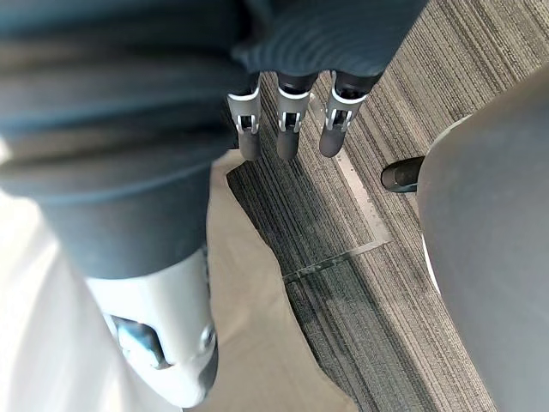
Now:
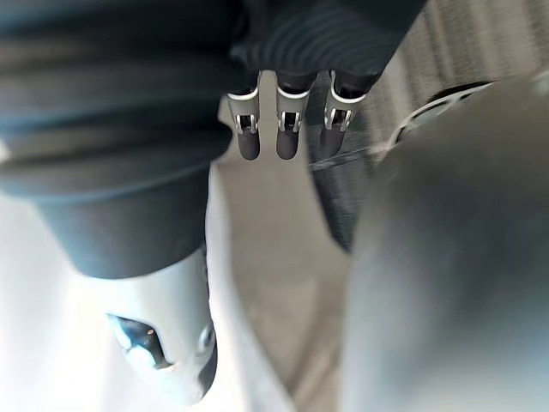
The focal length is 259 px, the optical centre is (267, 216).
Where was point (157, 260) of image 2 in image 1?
on the gripper
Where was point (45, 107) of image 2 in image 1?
on the gripper
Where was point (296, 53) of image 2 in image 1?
on the gripper
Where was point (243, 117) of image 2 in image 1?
on the gripper
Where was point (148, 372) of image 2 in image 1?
on the gripper
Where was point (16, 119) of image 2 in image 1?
on the gripper
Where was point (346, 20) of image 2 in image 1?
on the gripper
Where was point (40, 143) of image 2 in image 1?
on the gripper
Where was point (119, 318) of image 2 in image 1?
on the gripper
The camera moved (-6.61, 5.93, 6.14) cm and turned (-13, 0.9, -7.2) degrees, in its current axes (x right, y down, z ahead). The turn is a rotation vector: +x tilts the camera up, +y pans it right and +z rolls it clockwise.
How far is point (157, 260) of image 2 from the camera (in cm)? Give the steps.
Same point in image 1: it moves with the camera, so can't triangulate
Depth ≈ 7.0 cm
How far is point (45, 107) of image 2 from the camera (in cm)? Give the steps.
Same point in image 1: it moves with the camera, so can't triangulate
Depth ≈ 4.6 cm
